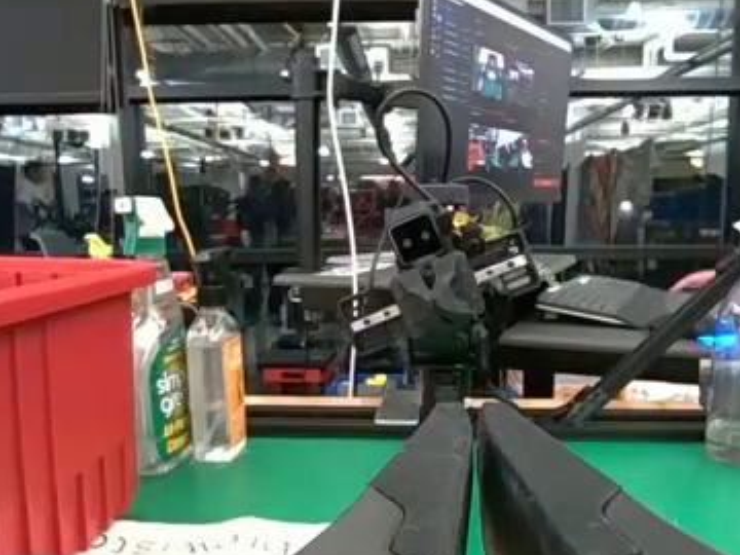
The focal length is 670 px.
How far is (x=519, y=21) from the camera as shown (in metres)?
1.395

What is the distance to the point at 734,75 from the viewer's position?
346.2 centimetres

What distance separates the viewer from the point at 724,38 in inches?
138.10

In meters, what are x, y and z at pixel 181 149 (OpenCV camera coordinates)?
(-0.996, -0.676, 3.610)

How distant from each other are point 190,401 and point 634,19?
3.583m

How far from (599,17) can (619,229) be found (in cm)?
112.6

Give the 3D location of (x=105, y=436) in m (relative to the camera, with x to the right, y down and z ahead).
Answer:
(-0.203, 0.123, 0.510)

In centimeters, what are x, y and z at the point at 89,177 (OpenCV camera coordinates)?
(-150.2, -52.9, 364.5)

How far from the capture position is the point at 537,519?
0.069 metres

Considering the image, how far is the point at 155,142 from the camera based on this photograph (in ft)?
11.926

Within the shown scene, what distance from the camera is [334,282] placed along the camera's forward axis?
121.8cm

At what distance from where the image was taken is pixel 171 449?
0.690 metres

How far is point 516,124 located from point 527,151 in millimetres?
78

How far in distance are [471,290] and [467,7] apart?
78.5cm

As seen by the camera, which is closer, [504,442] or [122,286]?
[504,442]

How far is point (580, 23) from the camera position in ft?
11.727

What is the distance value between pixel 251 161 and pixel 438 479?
361.0 centimetres

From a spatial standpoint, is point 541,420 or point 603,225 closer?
point 541,420

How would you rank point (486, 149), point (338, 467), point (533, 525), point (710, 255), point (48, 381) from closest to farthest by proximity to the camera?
point (533, 525) → point (48, 381) → point (338, 467) → point (486, 149) → point (710, 255)

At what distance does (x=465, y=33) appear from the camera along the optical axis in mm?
1219

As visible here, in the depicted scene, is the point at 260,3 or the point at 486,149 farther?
the point at 260,3

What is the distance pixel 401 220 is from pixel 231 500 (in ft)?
1.008

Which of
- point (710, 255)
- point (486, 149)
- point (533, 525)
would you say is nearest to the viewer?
point (533, 525)
